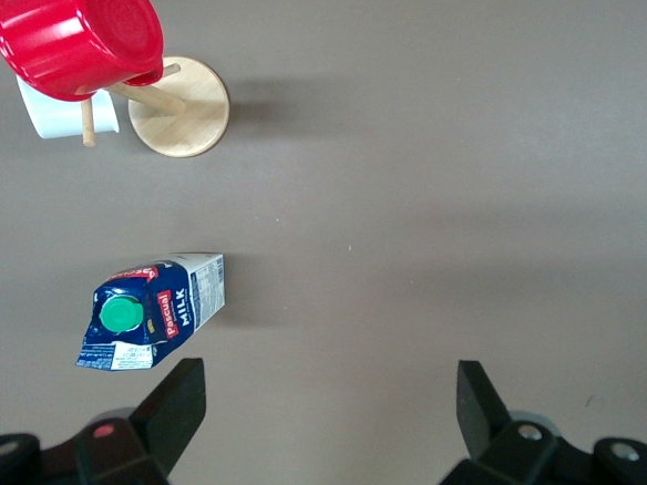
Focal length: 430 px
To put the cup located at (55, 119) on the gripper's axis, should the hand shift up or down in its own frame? Move up.
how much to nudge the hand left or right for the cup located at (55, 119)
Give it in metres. Probably 0.271 metres left.
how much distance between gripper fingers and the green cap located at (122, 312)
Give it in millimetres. Roughly 294 millimetres.
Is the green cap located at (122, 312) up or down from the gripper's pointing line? You'd move down.
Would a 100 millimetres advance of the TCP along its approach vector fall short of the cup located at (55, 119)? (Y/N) Y.
